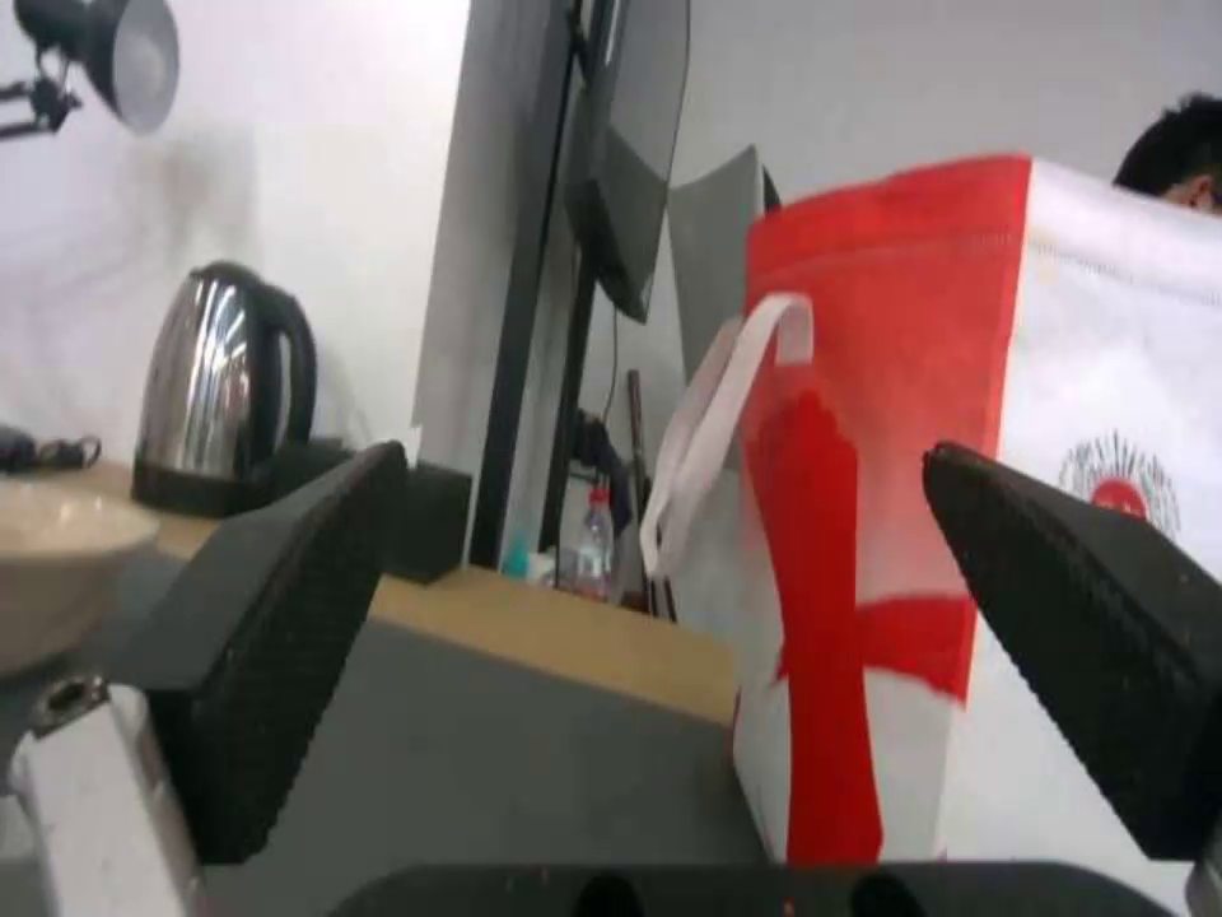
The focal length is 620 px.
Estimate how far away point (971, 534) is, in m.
0.127
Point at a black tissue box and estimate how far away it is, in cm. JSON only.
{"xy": [430, 520], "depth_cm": 75.1}
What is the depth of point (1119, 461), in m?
0.261
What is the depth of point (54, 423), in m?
0.920
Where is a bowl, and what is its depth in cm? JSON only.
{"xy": [57, 603], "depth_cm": 36.9}
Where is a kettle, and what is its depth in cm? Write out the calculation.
Location: (210, 441)
Endpoints: (147, 377), (314, 407)
Size in pixels = √((314 - 147)² + (407 - 377)²) = 170 px
True size ≈ 20.3 cm
Depth = focal length × true size / size in pixels = 620 × 20.3 / 170 = 74.0 cm
